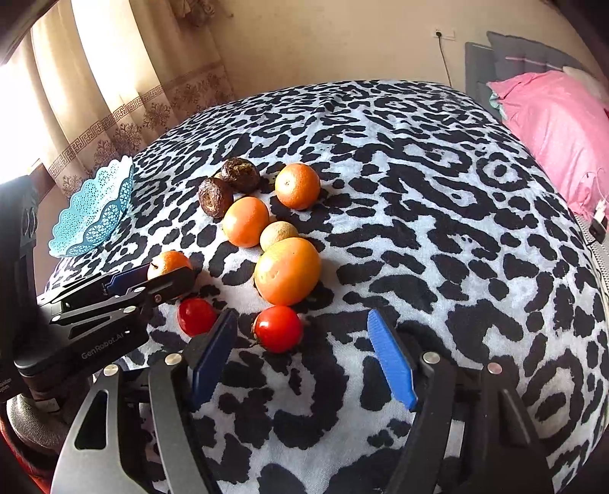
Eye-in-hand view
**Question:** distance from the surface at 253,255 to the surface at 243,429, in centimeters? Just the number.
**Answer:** 12.5

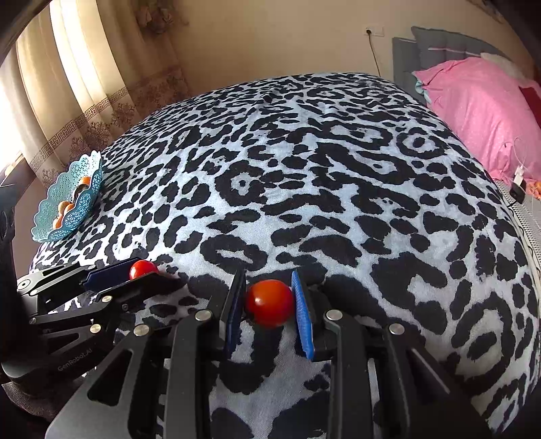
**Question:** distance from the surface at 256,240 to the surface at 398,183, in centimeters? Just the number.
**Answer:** 13.8

